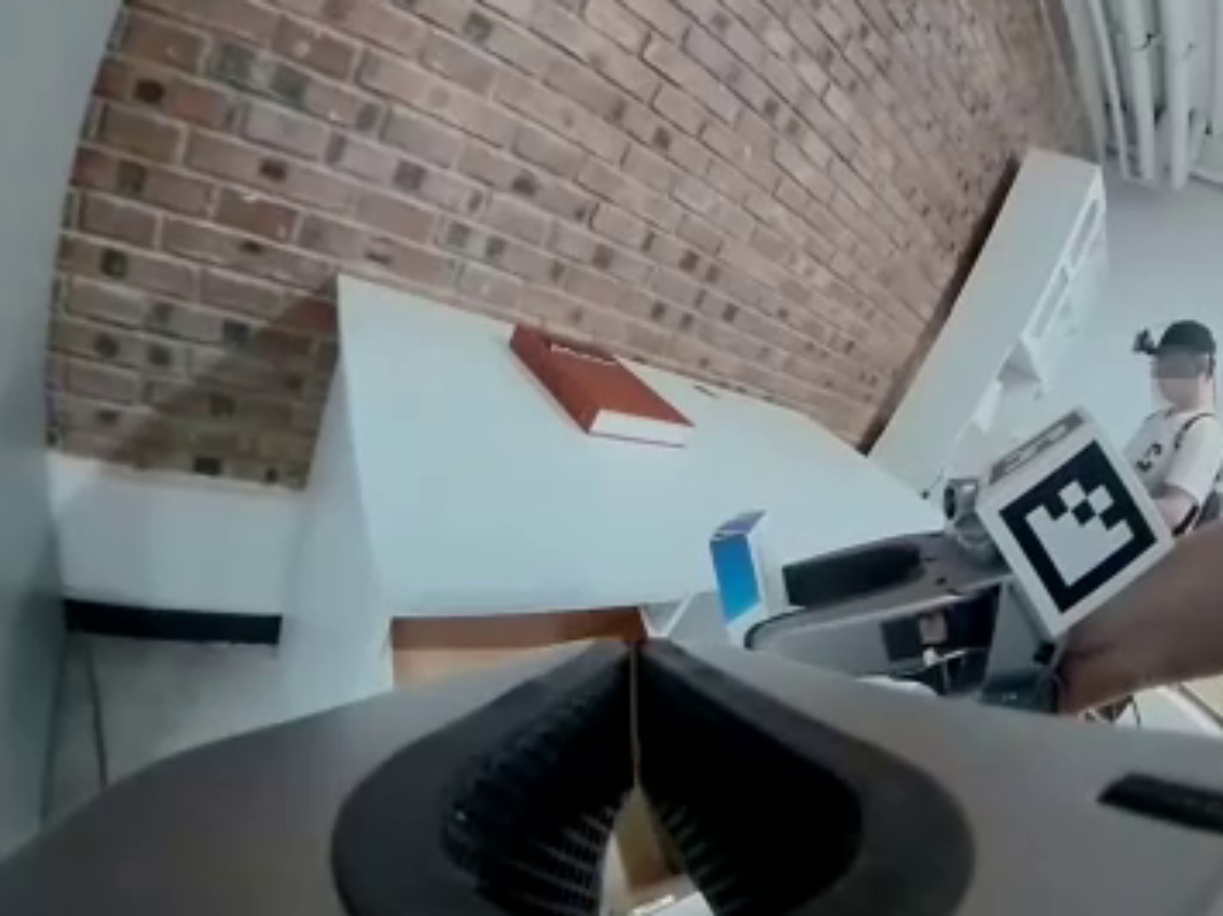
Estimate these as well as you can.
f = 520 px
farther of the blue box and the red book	red book
